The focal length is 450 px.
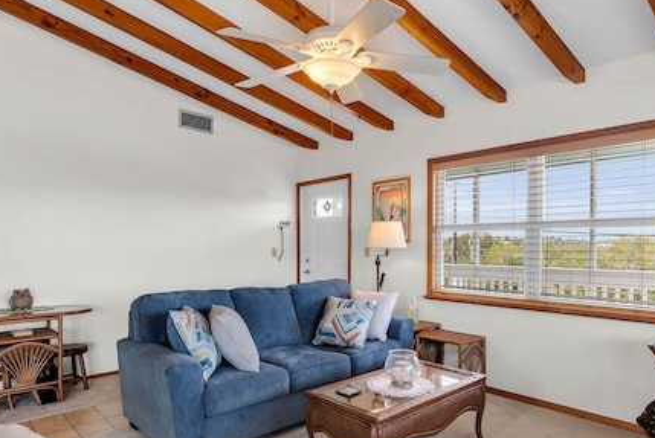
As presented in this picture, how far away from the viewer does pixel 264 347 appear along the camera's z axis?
11.3ft

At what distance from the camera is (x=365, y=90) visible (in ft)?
14.5

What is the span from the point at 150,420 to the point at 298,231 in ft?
11.6

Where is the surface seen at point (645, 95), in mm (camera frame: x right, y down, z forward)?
(2190, -845, 3132)

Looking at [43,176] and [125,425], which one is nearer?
[125,425]

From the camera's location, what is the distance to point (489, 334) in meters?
3.87

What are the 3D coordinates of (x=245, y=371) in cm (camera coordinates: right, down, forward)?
(-52, 97, 282)

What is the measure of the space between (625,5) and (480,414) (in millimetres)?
2657

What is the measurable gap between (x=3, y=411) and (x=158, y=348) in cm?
169

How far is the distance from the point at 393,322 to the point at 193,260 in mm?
2464

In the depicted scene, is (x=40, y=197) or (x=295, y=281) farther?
(x=295, y=281)

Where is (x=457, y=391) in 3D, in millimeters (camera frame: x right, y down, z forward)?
(756, 1008, 2565)

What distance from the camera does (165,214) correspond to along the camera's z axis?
492 centimetres

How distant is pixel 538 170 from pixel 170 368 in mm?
3151

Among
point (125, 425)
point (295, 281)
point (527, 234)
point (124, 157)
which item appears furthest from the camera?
point (295, 281)

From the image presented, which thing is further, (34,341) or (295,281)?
(295,281)

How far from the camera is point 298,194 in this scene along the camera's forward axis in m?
6.05

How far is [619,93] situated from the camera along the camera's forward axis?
3255mm

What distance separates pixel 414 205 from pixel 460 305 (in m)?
1.11

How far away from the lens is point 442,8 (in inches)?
118

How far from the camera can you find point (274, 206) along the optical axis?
5845 mm

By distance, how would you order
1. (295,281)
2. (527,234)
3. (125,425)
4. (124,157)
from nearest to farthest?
1. (125,425)
2. (527,234)
3. (124,157)
4. (295,281)

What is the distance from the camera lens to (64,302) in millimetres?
4216
